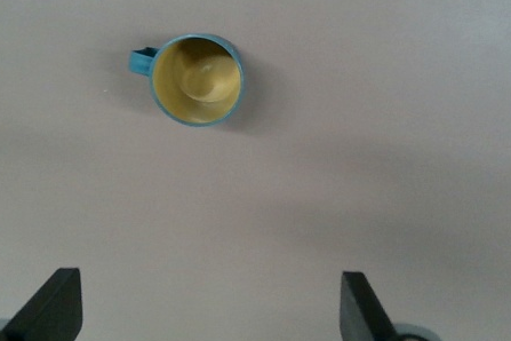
The fingertips would draw even with the cup after a forward move of 13.0 inches.
Centering the tool tip on the cup calls for a sideways translation of 1.6 inches left.
In the wrist view, the vertical jog that puts the tool tip in line with the cup is 2.9 inches up.
